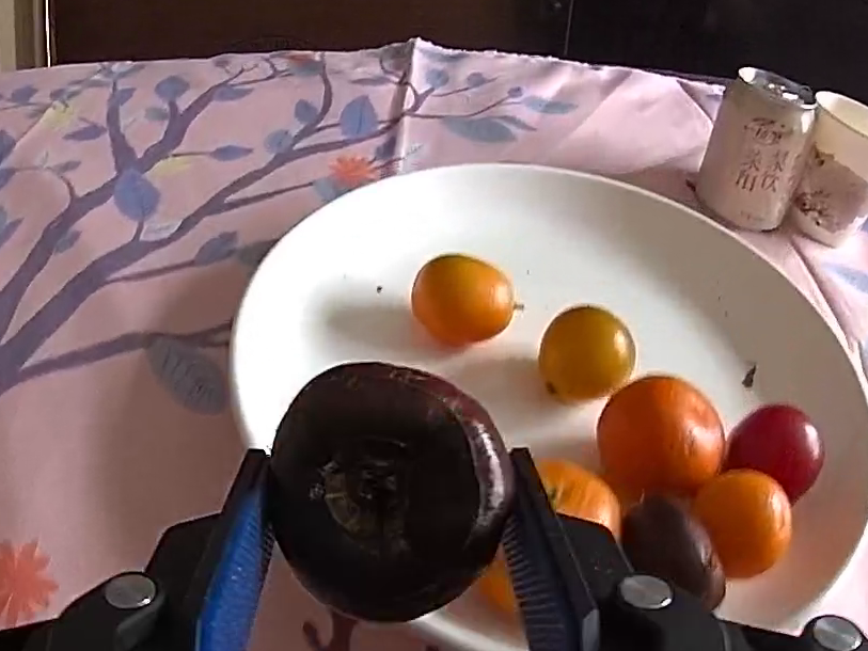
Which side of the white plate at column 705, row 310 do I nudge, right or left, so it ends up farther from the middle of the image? left
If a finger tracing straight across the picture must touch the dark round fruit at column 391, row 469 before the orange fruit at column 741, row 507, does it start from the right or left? left
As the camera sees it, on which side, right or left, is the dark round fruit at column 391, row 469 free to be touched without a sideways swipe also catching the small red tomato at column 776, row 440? left
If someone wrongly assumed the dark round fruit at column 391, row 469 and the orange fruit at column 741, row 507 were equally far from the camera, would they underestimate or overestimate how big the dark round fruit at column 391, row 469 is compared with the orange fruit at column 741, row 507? overestimate
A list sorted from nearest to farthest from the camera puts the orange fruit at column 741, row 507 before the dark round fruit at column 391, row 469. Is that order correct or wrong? wrong
